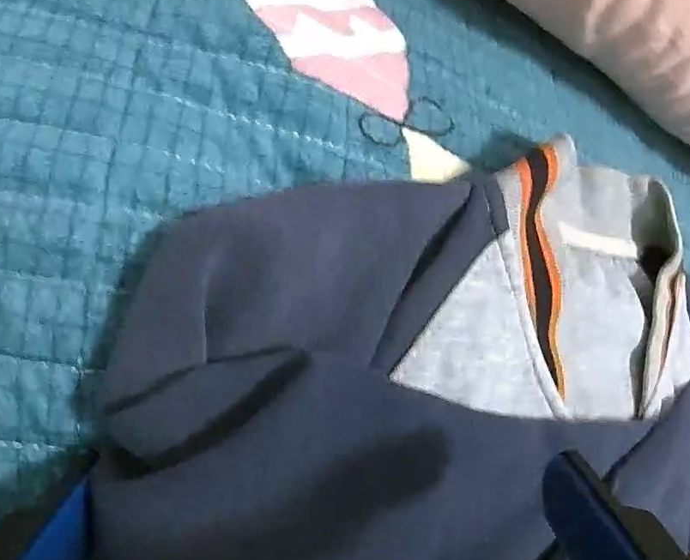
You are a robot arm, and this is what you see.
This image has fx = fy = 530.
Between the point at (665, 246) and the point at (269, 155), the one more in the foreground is the point at (269, 155).
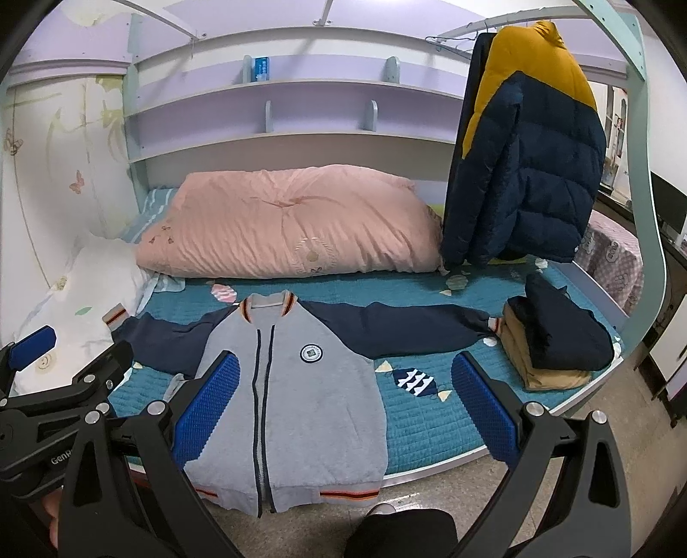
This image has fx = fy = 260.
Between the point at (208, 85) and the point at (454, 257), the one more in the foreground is the point at (454, 257).
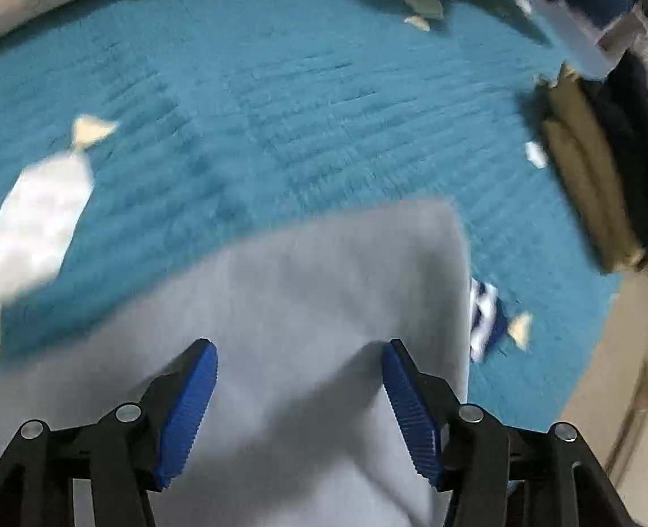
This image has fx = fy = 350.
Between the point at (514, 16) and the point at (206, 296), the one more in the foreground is the point at (206, 296).
